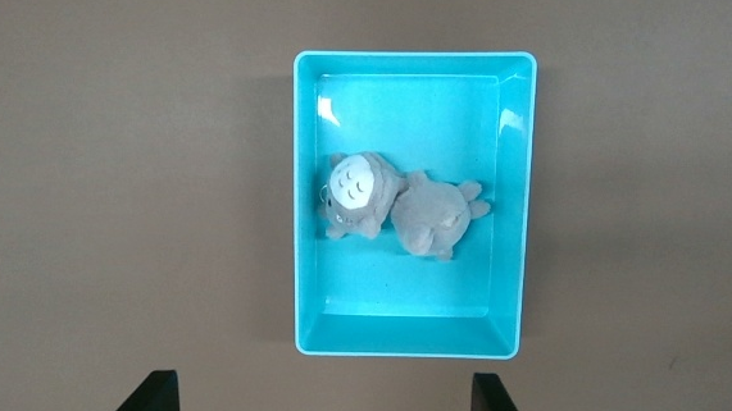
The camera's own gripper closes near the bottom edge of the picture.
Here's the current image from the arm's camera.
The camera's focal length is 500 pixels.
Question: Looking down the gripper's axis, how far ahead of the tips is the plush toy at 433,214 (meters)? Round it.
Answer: roughly 0.38 m

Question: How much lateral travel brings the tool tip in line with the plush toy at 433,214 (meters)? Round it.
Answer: 0.09 m right

